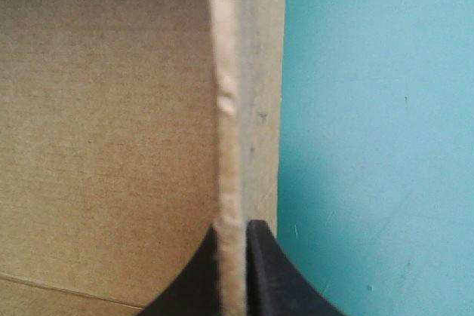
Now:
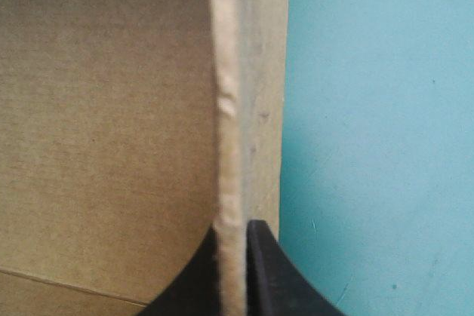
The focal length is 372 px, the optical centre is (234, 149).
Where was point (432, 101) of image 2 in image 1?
[405, 116]
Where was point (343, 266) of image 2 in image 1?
[323, 268]
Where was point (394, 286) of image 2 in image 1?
[369, 288]
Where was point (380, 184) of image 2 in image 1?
[357, 192]
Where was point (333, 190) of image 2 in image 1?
[315, 197]
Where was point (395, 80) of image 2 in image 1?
[371, 97]
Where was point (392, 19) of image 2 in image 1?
[368, 44]
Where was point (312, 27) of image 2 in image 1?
[297, 51]
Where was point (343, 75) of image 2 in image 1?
[324, 93]
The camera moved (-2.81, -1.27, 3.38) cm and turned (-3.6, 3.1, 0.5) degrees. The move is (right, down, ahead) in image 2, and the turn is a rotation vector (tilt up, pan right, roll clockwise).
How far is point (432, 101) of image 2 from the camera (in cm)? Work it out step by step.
In image 1: (405, 116)
Lens distortion: small
With the camera's turn undone = (405, 116) rotated by (3.6, -3.1, -0.5) degrees = (382, 92)
Disparity in x = 382 - 432 = -50 px
Pixels from centre = 382 - 234 = 148 px
Depth = (focal length * move right - pixels from centre * move ahead) / disparity = (372 * (-2.81) - 148 * 3.38) / (-50) = (-1045.32 - 500.24) / (-50) = -1545.56 / (-50) = 30.9 cm
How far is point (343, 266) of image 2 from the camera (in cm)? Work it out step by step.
In image 1: (323, 268)
Lens distortion: small
With the camera's turn undone = (323, 268) rotated by (3.6, -3.1, -0.5) degrees = (301, 241)
Disparity in x = 301 - 343 = -42 px
Pixels from centre = 301 - 234 = 67 px
Depth = (focal length * move right - pixels from centre * move ahead) / disparity = (372 * (-2.81) - 67 * 3.38) / (-42) = (-1045.32 - 226.46) / (-42) = -1271.78 / (-42) = 30.3 cm
